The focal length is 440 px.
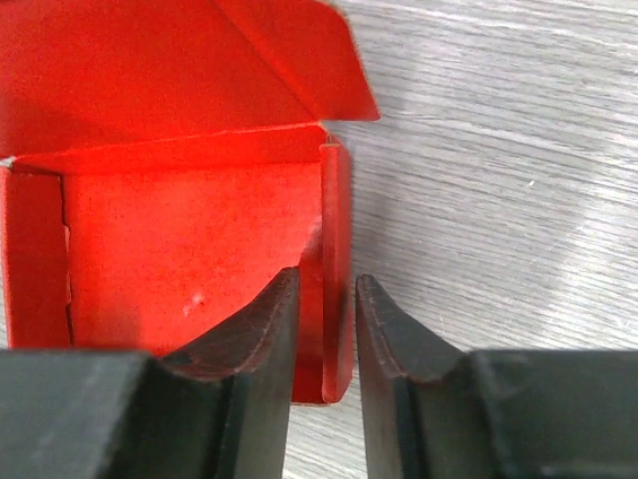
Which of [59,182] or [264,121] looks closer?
[264,121]

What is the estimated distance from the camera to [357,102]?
0.117 m

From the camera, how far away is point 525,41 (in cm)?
14.0

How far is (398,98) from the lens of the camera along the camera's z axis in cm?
15.2

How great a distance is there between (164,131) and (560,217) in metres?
0.131

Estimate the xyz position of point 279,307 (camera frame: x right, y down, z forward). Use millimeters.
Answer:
(-10, 17, 109)

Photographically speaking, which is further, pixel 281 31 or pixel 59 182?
pixel 59 182

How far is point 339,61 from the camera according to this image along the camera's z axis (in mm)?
92

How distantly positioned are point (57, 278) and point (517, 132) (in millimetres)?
184

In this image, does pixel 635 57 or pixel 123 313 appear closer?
pixel 635 57

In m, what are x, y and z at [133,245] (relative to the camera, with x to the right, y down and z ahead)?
(-0.074, 0.002, 0.179)

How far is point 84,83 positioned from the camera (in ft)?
0.336

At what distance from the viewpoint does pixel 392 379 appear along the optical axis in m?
0.063

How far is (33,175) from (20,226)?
2.0 centimetres

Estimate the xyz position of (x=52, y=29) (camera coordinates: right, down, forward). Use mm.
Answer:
(-47, -37, 78)

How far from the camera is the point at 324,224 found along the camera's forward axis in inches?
5.35

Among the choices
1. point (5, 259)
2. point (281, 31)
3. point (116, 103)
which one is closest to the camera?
point (281, 31)

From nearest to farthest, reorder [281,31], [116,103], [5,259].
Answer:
[281,31] < [116,103] < [5,259]

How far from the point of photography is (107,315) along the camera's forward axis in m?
0.184

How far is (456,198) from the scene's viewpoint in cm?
14.9

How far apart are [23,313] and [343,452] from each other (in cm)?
13.2

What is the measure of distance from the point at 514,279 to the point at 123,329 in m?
0.151
